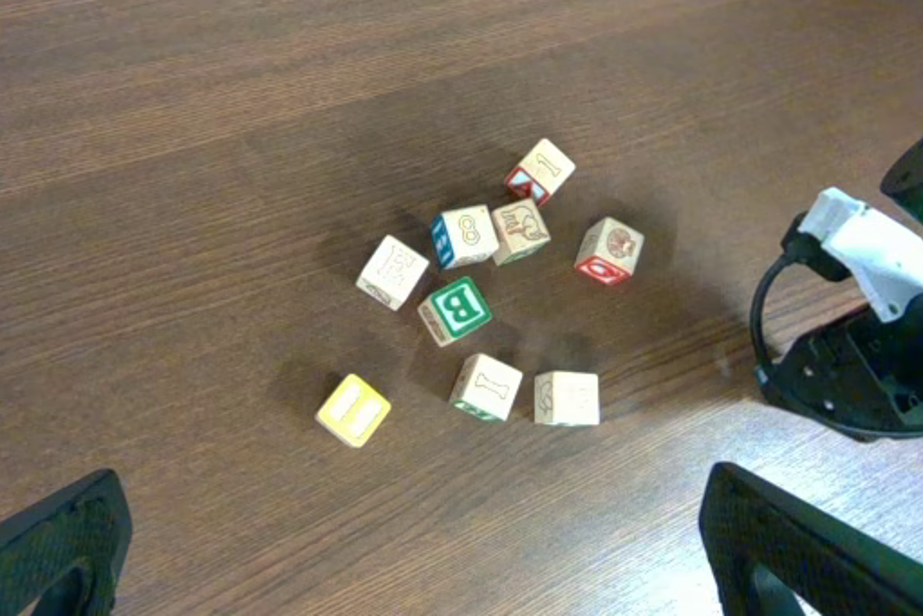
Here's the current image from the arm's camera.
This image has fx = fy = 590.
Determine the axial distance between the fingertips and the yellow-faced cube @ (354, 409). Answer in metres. about 0.190 m
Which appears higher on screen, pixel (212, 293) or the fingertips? pixel (212, 293)
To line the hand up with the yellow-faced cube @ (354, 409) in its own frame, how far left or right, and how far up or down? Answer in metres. 0.035 m to the left; 0.127 m down
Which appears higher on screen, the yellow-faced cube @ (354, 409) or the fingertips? the yellow-faced cube @ (354, 409)
